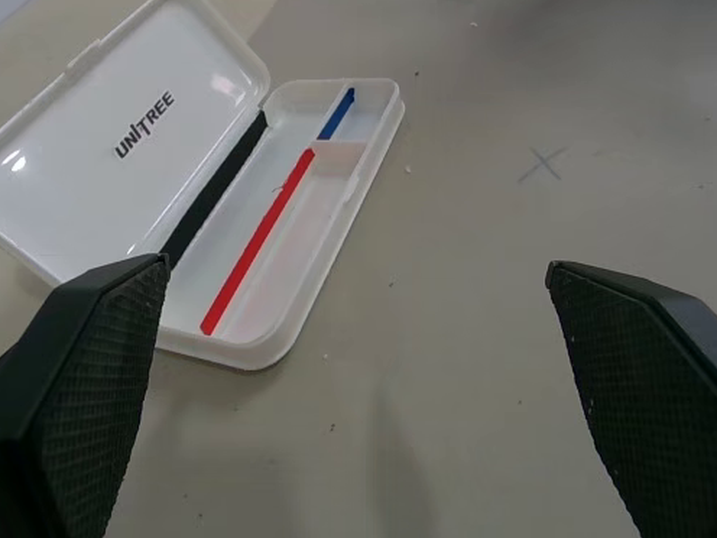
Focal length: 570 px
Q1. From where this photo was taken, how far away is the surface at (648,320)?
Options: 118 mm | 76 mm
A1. 76 mm

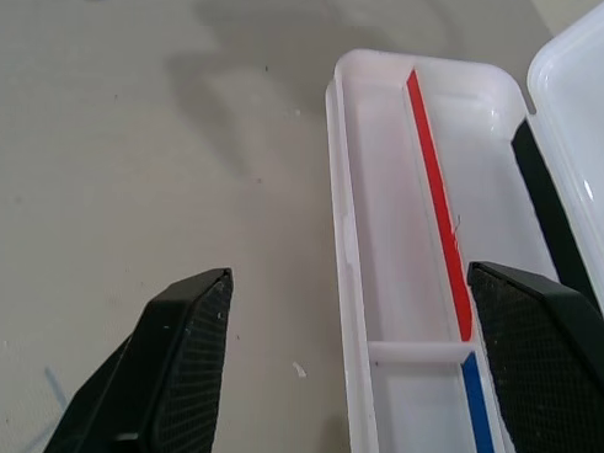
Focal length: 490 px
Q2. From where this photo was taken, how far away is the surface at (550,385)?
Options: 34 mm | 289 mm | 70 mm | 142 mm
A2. 70 mm

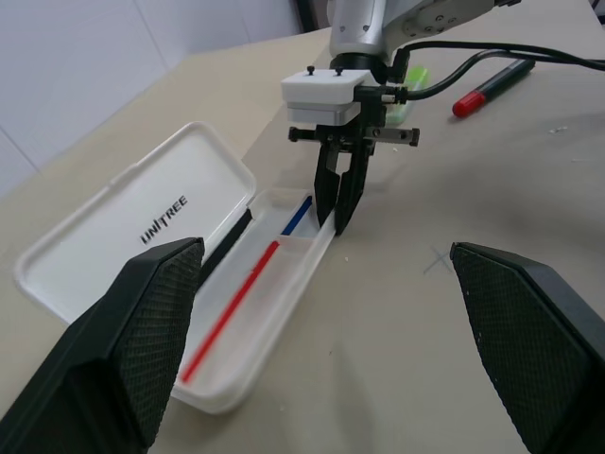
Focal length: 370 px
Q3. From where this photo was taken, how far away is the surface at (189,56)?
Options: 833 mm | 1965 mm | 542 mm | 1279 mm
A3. 833 mm

